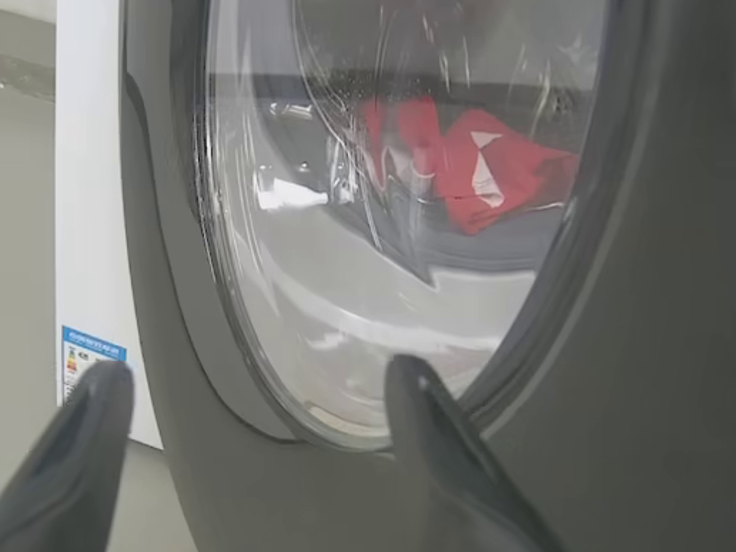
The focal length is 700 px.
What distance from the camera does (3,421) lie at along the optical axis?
62.4 cm

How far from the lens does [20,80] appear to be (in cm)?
114.6

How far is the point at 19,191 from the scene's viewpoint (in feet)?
3.07

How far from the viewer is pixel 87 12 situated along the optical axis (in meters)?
0.42

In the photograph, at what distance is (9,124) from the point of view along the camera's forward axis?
3.550 ft

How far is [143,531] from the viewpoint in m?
0.57

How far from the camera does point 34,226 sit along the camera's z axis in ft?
2.87
